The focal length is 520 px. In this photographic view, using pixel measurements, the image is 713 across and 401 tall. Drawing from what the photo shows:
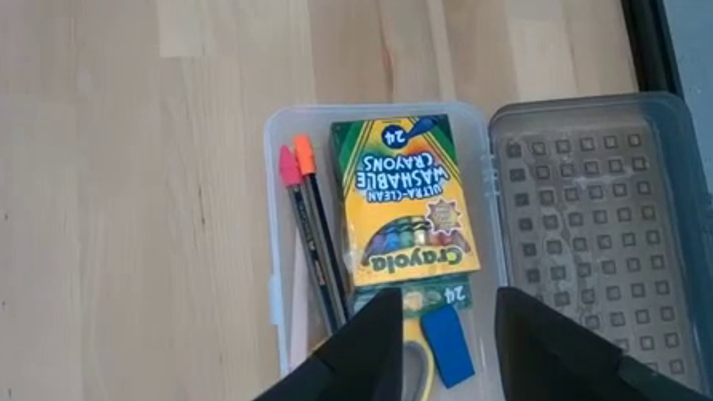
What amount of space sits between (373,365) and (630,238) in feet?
1.05

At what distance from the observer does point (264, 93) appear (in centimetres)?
33.7

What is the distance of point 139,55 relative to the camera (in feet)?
1.09

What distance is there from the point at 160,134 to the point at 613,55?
330 mm

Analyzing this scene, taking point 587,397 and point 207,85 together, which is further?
point 207,85

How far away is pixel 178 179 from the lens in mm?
316

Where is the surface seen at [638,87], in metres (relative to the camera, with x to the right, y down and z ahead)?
(0.217, -0.087, 0.383)

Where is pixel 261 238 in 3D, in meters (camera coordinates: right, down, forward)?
(-0.057, 0.024, 0.315)

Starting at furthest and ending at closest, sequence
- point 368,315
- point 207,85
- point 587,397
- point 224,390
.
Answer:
point 207,85 > point 224,390 > point 368,315 > point 587,397

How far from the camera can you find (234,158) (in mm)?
324

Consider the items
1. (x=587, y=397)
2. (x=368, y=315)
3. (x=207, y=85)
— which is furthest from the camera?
(x=207, y=85)

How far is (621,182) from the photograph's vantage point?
0.34 metres

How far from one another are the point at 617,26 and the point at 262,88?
27.8 centimetres

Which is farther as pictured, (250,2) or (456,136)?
(250,2)

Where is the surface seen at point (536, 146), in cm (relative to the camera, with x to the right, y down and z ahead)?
(12.4, -3.7, 34.9)

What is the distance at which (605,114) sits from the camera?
1.129ft

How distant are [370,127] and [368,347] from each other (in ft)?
0.79

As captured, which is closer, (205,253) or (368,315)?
(368,315)

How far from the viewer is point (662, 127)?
338 millimetres

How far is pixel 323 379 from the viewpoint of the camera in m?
0.07

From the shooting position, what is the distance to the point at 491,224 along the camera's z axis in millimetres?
305

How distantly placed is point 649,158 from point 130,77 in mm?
347

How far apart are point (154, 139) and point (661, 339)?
345 millimetres
